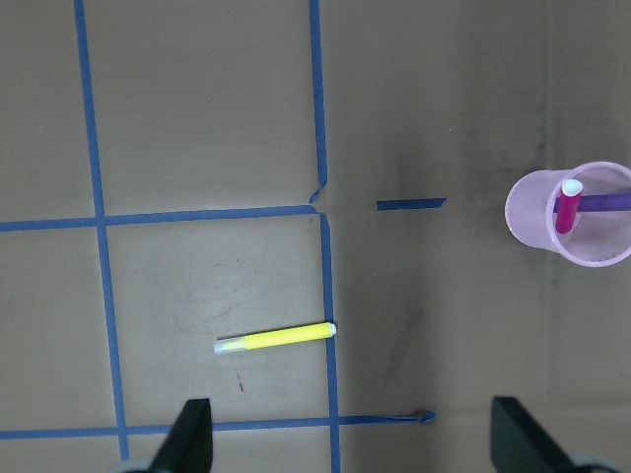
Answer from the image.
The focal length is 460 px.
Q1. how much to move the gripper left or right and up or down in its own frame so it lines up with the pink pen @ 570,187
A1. Move the gripper 19.3 centimeters right and 7.6 centimeters up.

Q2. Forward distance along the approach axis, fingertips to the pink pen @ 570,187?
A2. 21.9 centimeters.

